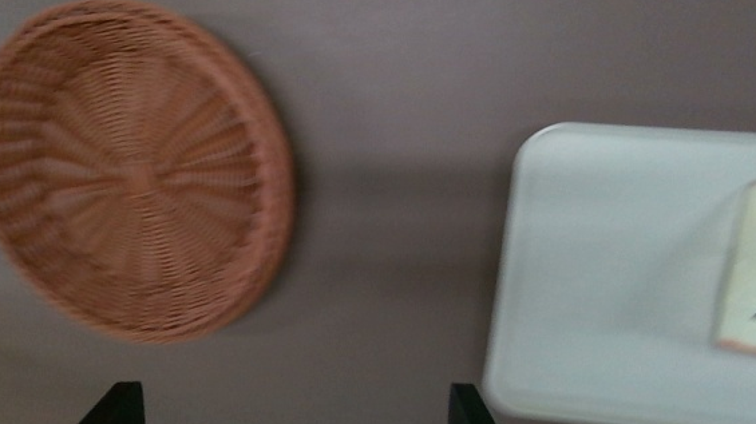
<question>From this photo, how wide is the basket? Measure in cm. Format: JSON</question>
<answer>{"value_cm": 29.4}</answer>
